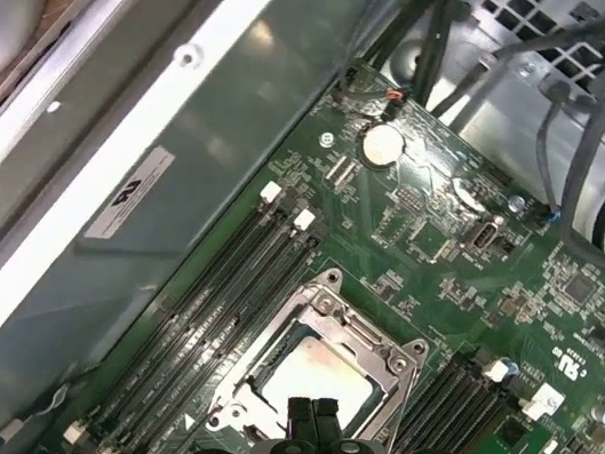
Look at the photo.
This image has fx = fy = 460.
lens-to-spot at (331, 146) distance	23.3 cm
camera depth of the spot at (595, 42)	21.1 cm
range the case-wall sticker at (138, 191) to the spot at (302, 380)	13.4 cm
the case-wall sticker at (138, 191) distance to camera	12.2 cm
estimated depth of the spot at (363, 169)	23.3 cm
